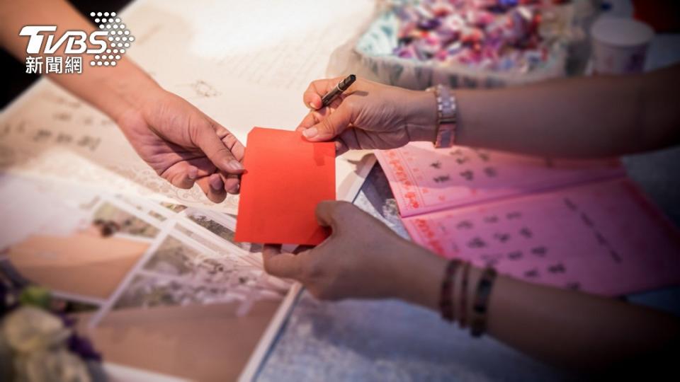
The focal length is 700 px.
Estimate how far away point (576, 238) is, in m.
0.60
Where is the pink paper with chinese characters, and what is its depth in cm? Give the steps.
Position in the image: (477, 176)
Edge pixels: (388, 178), (624, 172)
Size in the image = sqrt((624 - 388)**2 + (178 - 172)**2) = 236 px
Actual size ~ 23.2 cm
Depth = focal length * actual size / size in the image = 700 * 23.2 / 236 = 68.8 cm
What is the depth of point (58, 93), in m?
0.67
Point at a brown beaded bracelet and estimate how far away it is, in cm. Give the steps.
Position in the image: (482, 302)
Edge pixels: (474, 336), (489, 267)
Size in the image = sqrt((489 - 474)**2 + (336 - 267)**2) = 71 px
Actual size ~ 5.9 cm
Depth = focal length * actual size / size in the image = 700 * 5.9 / 71 = 58.2 cm
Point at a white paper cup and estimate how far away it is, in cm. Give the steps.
Position in the image: (619, 45)
Edge pixels: (592, 61), (650, 27)
Size in the image = sqrt((650 - 592)**2 + (61 - 27)**2) = 67 px
Actual size ~ 6.7 cm
Depth = focal length * actual size / size in the image = 700 * 6.7 / 67 = 70.0 cm
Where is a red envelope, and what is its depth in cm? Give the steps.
Position in the image: (284, 188)
Edge pixels: (274, 243), (295, 131)
Size in the image = sqrt((295 - 274)**2 + (243 - 131)**2) = 114 px
Actual size ~ 11.3 cm
Depth = focal length * actual size / size in the image = 700 * 11.3 / 114 = 69.4 cm
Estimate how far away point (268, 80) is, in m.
0.79
